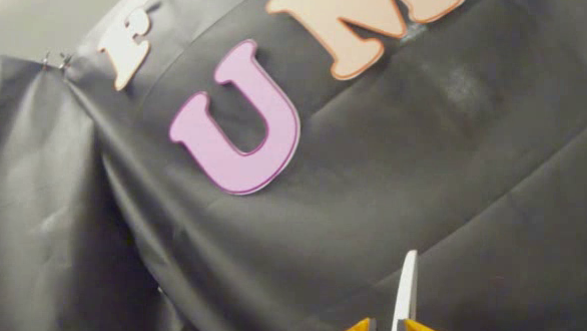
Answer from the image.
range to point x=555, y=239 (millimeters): 376
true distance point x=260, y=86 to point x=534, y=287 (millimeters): 678
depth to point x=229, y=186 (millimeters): 686
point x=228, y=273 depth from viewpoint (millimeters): 646
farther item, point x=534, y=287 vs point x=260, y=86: point x=260, y=86
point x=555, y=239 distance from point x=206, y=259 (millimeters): 684
